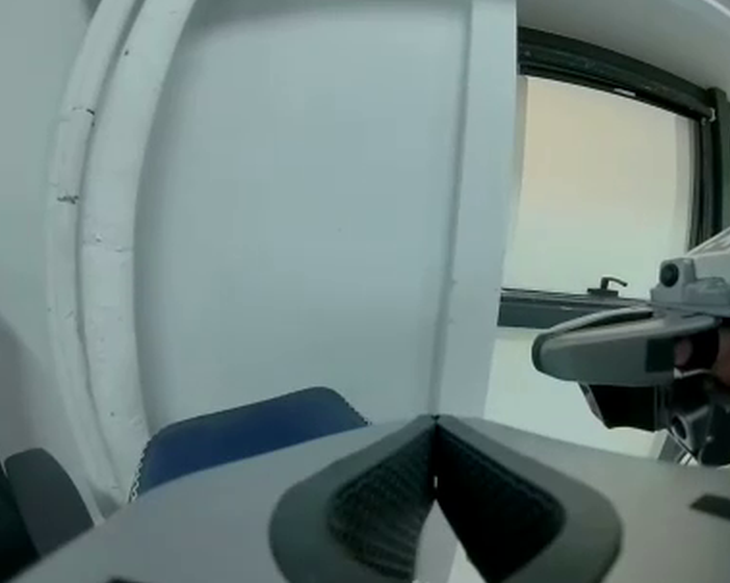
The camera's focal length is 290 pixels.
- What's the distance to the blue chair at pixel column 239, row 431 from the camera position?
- approximately 36.2 cm
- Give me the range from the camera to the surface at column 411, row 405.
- approximately 57.6 cm
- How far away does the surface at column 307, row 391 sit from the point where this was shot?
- approximately 45.2 cm
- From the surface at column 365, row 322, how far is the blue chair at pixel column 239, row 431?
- approximately 29.1 cm
